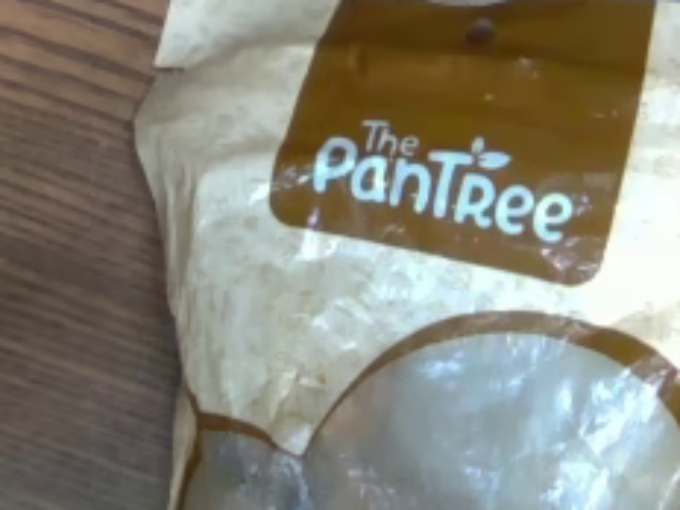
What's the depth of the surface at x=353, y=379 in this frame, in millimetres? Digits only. 203
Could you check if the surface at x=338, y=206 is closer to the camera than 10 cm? nope
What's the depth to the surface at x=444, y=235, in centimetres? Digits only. 20.6
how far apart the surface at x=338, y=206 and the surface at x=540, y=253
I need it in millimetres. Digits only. 43
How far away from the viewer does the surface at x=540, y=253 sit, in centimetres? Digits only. 20.3
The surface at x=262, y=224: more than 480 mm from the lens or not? nope
